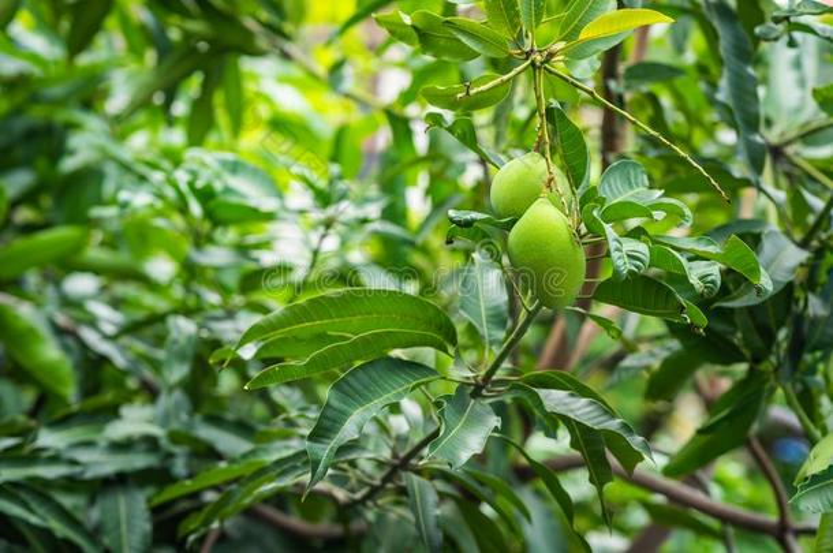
Q: The green leaf at [353, 316] — how wide is it in reality?
1: 0.07 m
2: 0.04 m
A: 2
Q: The green mango fruit at [548, 254] — how wide is it in reality?
A: 0.05 m
Q: Which object is longer along its longest side, the green mango fruit at [548, 254] or the drooping leaf at [347, 355]?
1: the green mango fruit
2: the drooping leaf
A: 2
